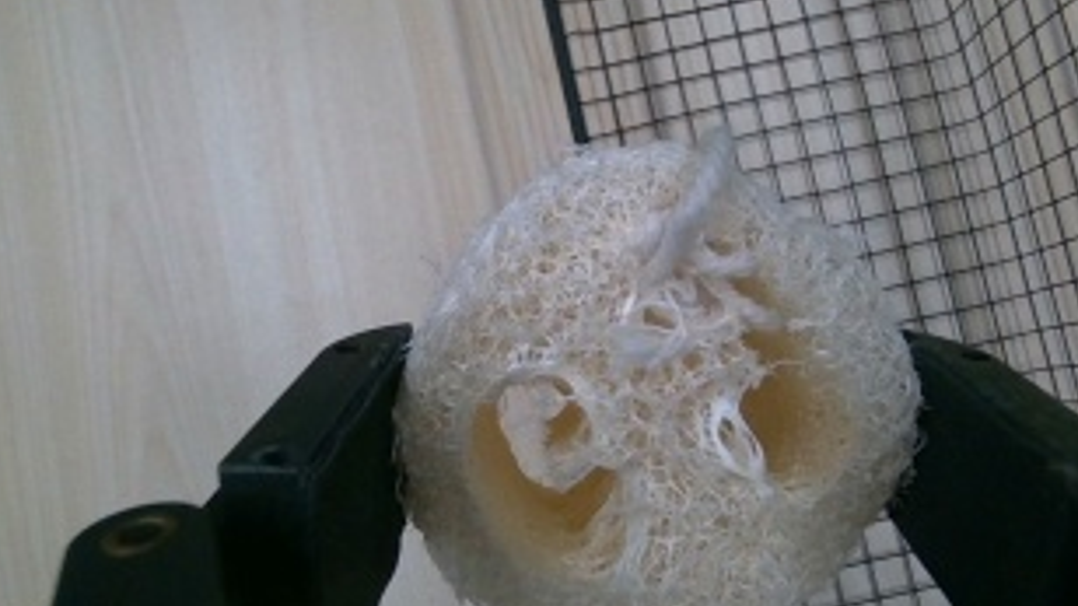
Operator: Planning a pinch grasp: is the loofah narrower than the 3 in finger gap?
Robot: Yep.
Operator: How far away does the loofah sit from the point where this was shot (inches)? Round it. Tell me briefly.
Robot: Along the camera's viewing axis, the loofah is 3 in out.
